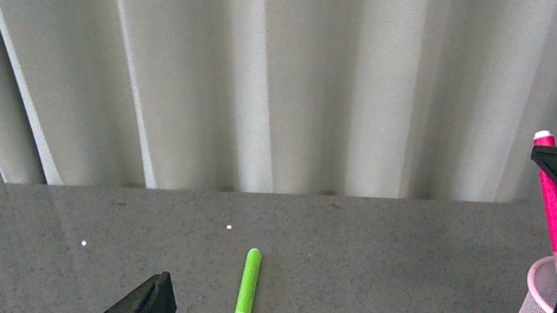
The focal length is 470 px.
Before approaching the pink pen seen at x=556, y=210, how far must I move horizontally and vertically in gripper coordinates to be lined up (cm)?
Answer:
right 16.8 cm, down 11.5 cm
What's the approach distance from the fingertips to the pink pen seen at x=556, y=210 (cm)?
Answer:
21.7 cm
